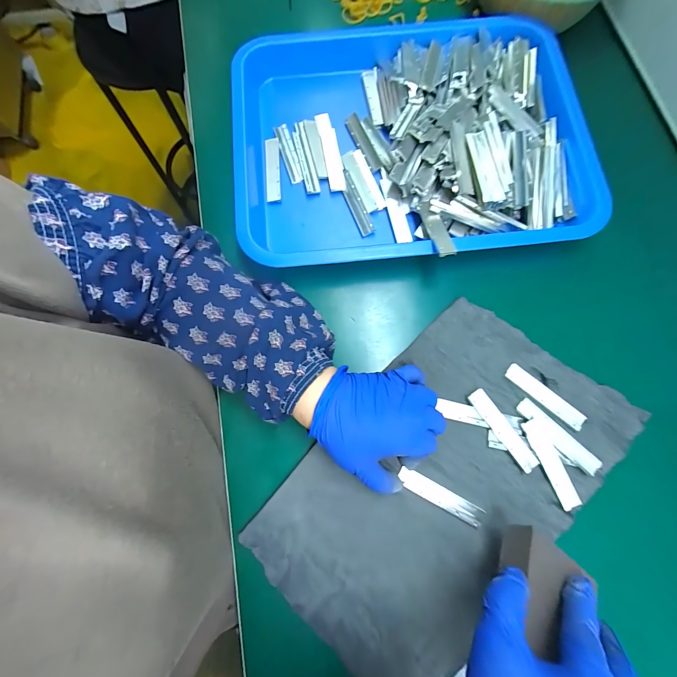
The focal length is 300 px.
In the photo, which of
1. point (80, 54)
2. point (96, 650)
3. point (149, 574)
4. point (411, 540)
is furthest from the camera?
point (80, 54)

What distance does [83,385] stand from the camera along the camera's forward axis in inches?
6.83

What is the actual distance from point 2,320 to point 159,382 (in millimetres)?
88

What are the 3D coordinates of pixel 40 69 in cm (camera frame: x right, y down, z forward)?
(-143.9, -129.9, 144.7)

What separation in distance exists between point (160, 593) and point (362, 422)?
15.7 centimetres

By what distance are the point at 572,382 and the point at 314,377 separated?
25.5cm

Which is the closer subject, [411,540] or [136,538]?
[136,538]

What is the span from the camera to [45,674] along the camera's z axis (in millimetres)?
130

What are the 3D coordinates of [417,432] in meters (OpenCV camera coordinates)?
(0.062, 0.074, 0.237)

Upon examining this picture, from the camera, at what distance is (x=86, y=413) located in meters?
0.173

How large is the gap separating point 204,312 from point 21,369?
0.110 metres

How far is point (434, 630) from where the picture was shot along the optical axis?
25.1 centimetres

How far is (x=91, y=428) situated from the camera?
0.174 metres

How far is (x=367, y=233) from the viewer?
1.097ft

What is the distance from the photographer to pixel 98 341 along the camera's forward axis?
190 millimetres

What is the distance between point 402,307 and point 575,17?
1.459ft

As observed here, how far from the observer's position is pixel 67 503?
0.154 metres

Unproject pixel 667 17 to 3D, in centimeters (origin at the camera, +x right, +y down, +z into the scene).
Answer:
(40.9, -39.9, 37.3)

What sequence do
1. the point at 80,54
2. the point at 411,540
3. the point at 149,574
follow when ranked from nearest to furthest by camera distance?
1. the point at 149,574
2. the point at 411,540
3. the point at 80,54

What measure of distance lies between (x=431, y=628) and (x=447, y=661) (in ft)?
0.086

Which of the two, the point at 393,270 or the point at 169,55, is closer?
the point at 393,270

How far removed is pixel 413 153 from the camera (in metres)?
0.333

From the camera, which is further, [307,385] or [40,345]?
[307,385]
